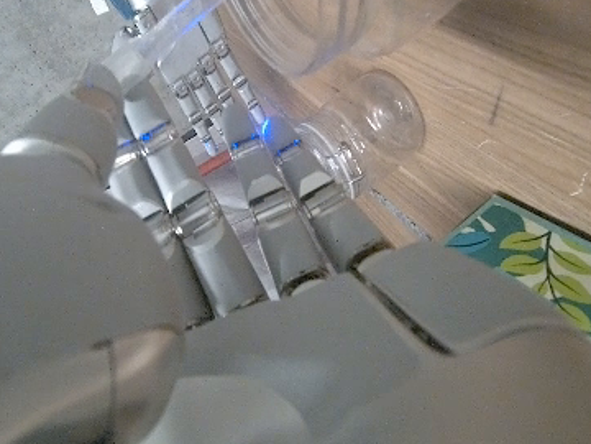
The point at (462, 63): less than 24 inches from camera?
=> Yes
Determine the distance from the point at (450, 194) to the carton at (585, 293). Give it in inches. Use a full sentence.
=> A string stretched from the point at (450, 194) to the carton at (585, 293) would measure 5.1 inches.
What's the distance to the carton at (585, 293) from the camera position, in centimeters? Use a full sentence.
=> The distance between the lens and the carton at (585, 293) is 22.5 centimeters.
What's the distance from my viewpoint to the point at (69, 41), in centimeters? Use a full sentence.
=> The camera is separated from the point at (69, 41) by 70.6 centimeters.
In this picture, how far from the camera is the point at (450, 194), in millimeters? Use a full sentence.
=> In this image, the depth of the point at (450, 194) is roughly 339 millimeters.
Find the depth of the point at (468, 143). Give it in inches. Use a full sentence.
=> The range from the camera to the point at (468, 143) is 11.2 inches.
